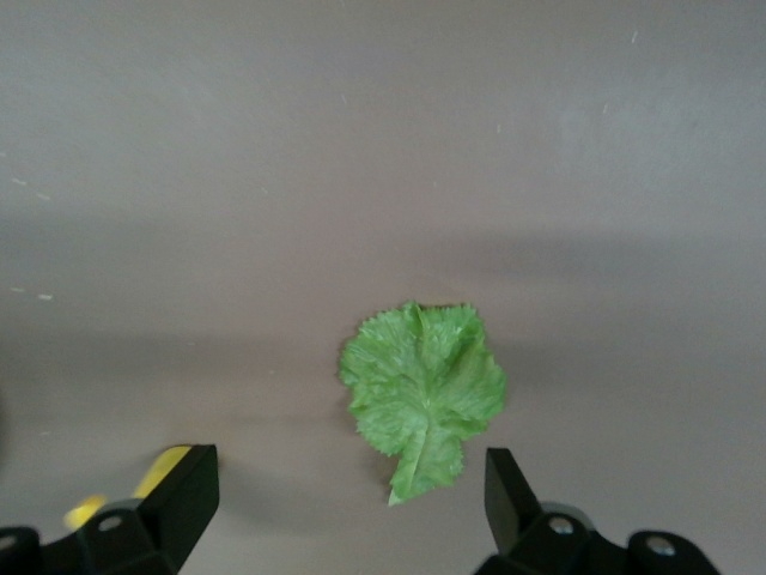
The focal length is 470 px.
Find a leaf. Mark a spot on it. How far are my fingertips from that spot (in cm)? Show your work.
Where the fingertips would meet: pixel (355, 458), depth ≈ 16.4 cm
Leaf: pixel (421, 374), depth ≈ 33.7 cm
Ahead = object depth − fingertip depth = 33.7 − 16.4 = 17.3 cm
Right of the fingertips ≈ 3.7 cm
Down from the fingertips ≈ 0.2 cm
Distance = √(ahead² + right² + down²) = √(17.3² + 3.7² + 0.2²) = 17.7 cm
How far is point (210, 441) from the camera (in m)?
0.353
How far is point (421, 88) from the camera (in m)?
0.297
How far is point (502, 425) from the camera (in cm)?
36.7
